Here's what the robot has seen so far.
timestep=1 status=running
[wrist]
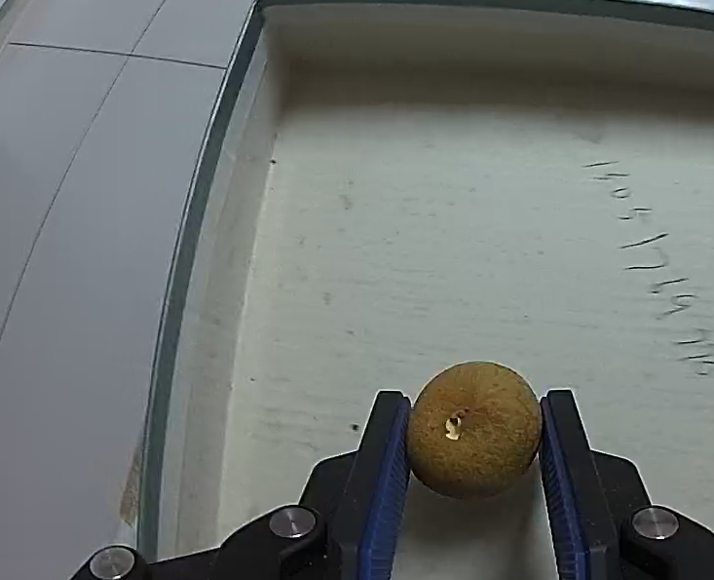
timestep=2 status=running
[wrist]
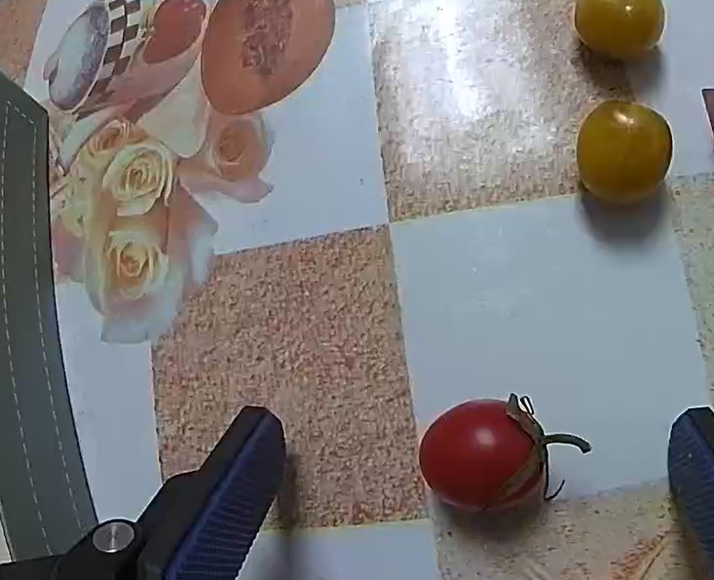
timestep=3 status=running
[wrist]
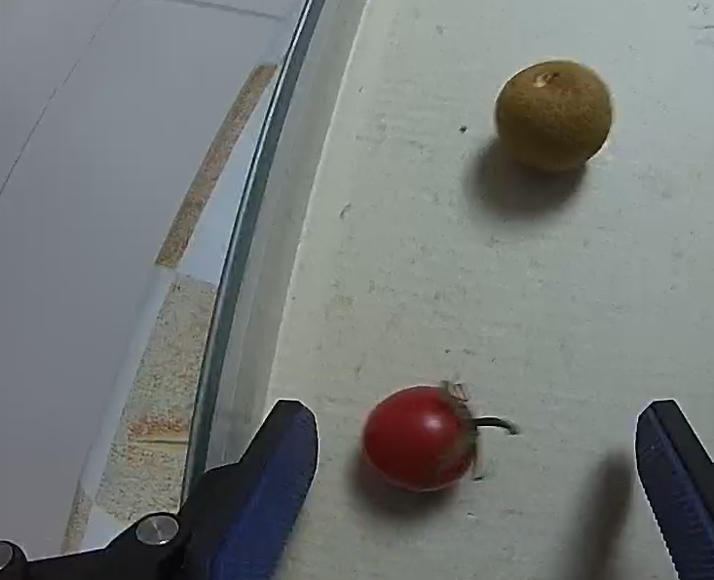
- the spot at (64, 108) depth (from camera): 0.896 m
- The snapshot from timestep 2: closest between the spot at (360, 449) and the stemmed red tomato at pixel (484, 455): the stemmed red tomato at pixel (484, 455)
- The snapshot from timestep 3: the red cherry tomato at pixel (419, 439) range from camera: 0.113 m
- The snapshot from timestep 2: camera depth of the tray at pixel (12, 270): 0.139 m
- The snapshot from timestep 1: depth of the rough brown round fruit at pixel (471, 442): 0.105 m
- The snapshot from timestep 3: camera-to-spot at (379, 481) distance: 0.131 m
